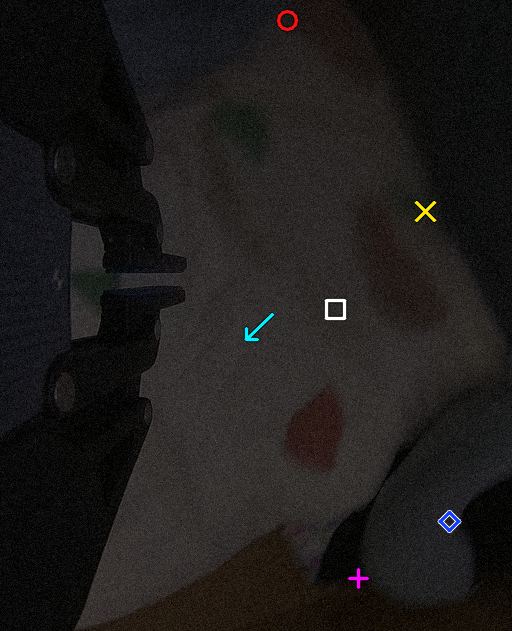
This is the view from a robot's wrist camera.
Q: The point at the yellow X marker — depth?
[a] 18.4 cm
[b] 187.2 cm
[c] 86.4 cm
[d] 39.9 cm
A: [d]
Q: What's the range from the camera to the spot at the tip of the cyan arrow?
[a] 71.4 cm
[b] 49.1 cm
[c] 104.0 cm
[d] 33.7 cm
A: [d]
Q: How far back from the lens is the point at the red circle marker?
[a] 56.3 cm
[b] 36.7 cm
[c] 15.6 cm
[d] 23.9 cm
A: [b]
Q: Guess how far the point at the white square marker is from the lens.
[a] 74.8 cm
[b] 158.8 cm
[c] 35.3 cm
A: [c]
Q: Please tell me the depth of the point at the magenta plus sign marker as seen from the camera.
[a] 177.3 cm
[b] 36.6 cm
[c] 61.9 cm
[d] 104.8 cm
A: [b]
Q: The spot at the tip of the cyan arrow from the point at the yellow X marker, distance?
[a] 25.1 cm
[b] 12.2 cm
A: [a]
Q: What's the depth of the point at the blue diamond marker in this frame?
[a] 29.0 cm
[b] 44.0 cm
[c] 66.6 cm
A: [a]
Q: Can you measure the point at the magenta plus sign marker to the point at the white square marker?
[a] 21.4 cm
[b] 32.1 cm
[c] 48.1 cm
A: [b]
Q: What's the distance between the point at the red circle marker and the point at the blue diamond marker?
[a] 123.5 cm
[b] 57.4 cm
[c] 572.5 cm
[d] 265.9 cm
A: [b]
